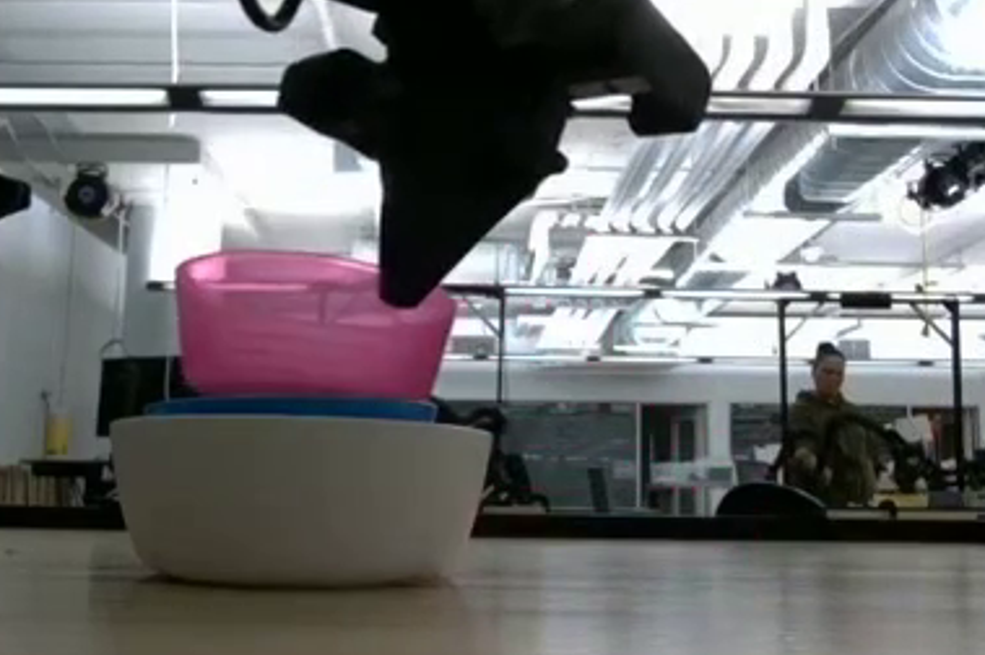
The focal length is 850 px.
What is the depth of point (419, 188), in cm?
30.7
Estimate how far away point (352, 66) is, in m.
0.352
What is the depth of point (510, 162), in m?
0.317
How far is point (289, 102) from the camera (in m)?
0.366
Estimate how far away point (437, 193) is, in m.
0.304
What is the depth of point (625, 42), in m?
0.242
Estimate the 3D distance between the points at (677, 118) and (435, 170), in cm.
8.4
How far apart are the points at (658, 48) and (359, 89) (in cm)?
16.1
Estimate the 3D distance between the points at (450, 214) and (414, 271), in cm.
2.5
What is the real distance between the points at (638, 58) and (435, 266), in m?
0.105
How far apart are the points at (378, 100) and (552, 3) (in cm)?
8.4
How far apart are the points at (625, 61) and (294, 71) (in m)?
0.173
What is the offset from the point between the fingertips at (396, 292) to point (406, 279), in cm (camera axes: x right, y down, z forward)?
0.4, -0.4, -0.5
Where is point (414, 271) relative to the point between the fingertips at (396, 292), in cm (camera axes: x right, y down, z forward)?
0.7, -0.7, -0.5
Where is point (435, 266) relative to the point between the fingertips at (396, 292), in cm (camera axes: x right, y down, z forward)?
1.5, -1.0, -0.1
